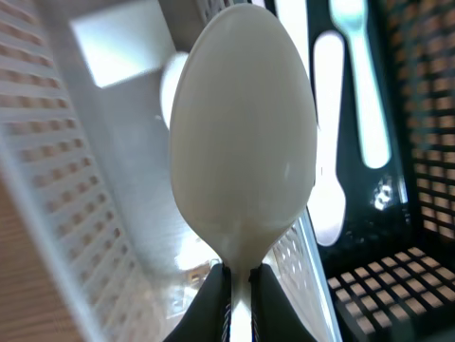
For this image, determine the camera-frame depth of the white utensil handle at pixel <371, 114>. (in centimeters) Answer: 23.1 centimeters.
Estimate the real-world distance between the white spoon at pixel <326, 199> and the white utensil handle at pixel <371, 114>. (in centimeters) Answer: Around 7.3 centimeters.
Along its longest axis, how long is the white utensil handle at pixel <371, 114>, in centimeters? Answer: 10.2 centimeters, roughly.
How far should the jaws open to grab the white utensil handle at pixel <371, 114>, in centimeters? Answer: 1.8 centimeters or so.
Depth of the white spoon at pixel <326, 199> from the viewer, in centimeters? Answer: I'd estimate 23.8 centimeters.
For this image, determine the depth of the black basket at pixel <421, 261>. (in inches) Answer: 9.1 inches, roughly.
